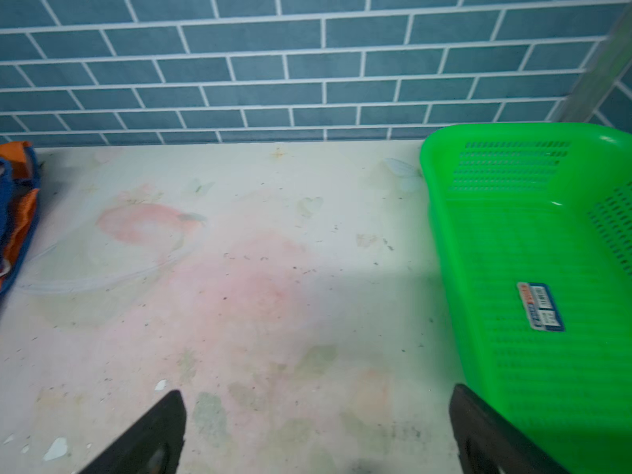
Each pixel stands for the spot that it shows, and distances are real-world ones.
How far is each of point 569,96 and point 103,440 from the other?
30.89 inches

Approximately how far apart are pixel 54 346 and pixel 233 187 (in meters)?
0.297

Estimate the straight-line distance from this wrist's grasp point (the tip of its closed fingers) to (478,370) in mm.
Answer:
161

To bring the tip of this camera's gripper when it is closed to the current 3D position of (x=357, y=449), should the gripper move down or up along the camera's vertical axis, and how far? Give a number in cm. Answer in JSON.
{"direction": "down", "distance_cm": 13.0}

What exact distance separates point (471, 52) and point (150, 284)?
1.861 ft

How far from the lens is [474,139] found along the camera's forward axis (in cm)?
35.1

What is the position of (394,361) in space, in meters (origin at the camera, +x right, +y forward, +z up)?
(0.084, 0.283, -0.125)

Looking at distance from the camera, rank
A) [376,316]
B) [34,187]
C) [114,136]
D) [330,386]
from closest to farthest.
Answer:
[330,386] → [376,316] → [34,187] → [114,136]

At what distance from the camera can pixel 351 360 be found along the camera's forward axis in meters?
0.285

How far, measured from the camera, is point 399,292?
1.077 ft

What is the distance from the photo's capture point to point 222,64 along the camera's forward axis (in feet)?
1.480

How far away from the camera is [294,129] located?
533 millimetres

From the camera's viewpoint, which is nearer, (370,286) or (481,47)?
(370,286)

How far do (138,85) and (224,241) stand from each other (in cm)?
33.2

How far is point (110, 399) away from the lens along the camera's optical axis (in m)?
0.270

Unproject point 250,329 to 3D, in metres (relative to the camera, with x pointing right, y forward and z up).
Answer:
(-0.077, 0.308, -0.102)

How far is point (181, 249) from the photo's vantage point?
0.376m

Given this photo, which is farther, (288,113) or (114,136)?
(114,136)

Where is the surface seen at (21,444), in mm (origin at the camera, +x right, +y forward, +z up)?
(-290, 251, -190)

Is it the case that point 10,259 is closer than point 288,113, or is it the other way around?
point 10,259

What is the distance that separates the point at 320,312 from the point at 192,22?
17.40 inches

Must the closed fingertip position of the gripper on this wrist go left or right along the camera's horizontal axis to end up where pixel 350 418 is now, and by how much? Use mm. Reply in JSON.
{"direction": "right", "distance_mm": 35}

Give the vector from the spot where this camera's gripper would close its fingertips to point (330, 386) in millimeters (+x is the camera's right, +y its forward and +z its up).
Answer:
(17, 178, -91)

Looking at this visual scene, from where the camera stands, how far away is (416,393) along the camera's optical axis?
0.868 feet

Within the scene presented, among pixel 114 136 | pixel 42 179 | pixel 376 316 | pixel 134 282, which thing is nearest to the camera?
pixel 376 316

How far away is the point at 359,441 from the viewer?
0.244m

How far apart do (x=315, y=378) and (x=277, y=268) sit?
13.6 centimetres
